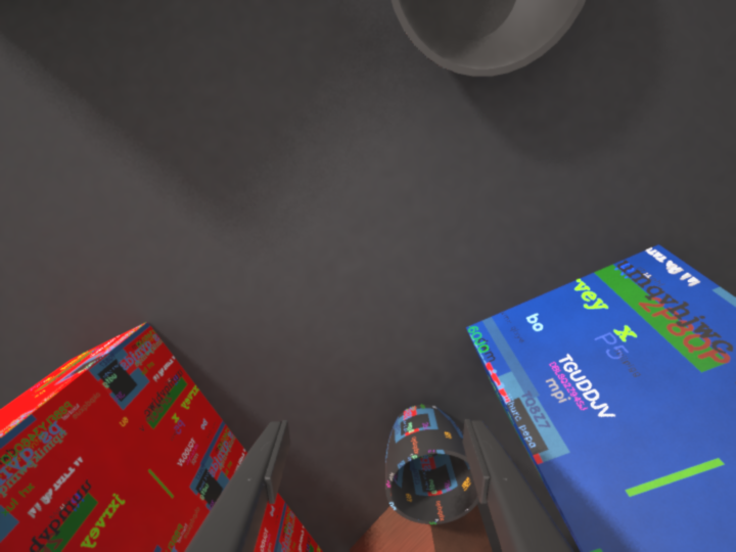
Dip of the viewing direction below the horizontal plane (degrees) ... 71
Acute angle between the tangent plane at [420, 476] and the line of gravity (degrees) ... 12
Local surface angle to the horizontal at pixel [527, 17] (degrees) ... 48
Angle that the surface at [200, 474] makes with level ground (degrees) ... 90
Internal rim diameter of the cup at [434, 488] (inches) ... 2
